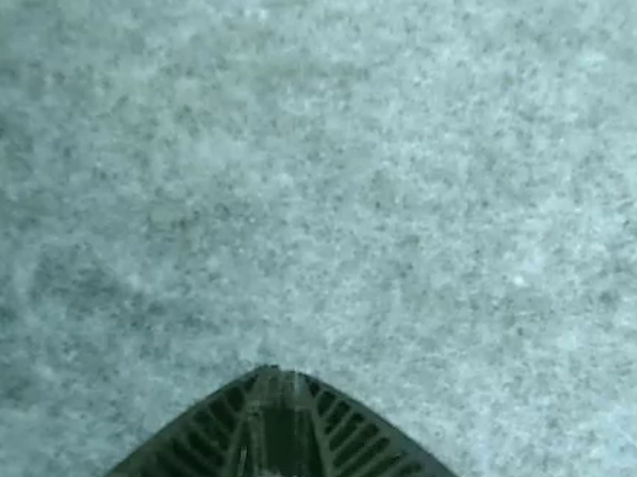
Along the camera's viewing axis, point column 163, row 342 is 12.4 centimeters out.
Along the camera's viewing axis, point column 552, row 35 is 13.7 centimeters out.
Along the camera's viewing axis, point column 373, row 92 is 13.2 centimeters out.
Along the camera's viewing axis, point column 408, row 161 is 13.2 centimeters out.
